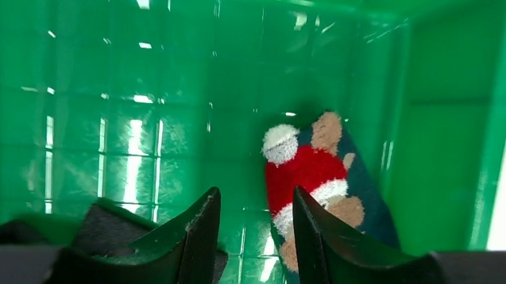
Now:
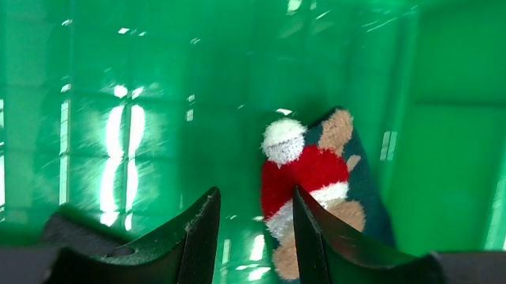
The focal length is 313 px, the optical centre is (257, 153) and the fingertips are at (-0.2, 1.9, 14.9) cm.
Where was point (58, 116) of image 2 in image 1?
[98, 120]
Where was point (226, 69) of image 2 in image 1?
[241, 78]
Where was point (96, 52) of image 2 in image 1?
[131, 65]
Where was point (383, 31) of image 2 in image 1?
[379, 41]
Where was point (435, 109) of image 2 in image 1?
[428, 109]
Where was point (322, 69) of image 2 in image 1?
[326, 76]
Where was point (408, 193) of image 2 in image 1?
[407, 187]
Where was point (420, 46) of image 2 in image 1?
[413, 53]
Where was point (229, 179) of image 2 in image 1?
[242, 175]
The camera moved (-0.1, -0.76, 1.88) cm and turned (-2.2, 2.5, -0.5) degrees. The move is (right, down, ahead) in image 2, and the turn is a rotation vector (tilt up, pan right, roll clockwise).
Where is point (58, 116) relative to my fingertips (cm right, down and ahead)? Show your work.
In image 1: (98, 120)
Lens distortion: small
Without the rotation = (98, 120) rotated by (2.2, -2.5, 0.5) degrees = (80, 105)
Parallax in x = 80 - 58 = 22 px
Pixels from centre = 80 - 257 = -177 px
Depth = (focal length * move right - pixels from centre * move ahead) / parallax = (313 * (-0.1) - (-177) * 1.88) / 22 = (-31.3 - (-332.76)) / 22 = 301.46 / 22 = 13.7 cm
Right of the camera = (x - centre x) * depth / focal length = (58 - 257) * 13.7 / 313 = -8.7 cm
Down from the camera = (y - centre y) * depth / focal length = (116 - 153) * 13.7 / 313 = -1.6 cm
Offset = (right, down, depth) - fingertips = (-8.7, -1.6, 13.7) - (-0.2, 1.9, 14.9) = (-8.5, -3.5, -1.2) cm
Between the fingers? no
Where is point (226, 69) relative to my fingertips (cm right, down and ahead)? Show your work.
In image 1: (241, 78)
Lens distortion: small
Without the rotation = (241, 78) rotated by (2.2, -2.5, 0.5) degrees = (228, 65)
Parallax in y = 65 - 69 = -4 px, too small to triangulate
Estimated depth ≈ 14.4 cm
Right of the camera = (x - centre x) * depth / focal length = (226 - 257) * 14.4 / 313 = -1.4 cm
Down from the camera = (y - centre y) * depth / focal length = (69 - 153) * 14.4 / 313 = -3.9 cm
Offset = (right, down, depth) - fingertips = (-1.4, -3.9, 14.4) - (-0.2, 1.9, 14.9) = (-1.2, -5.8, -0.5) cm
Between the fingers? no
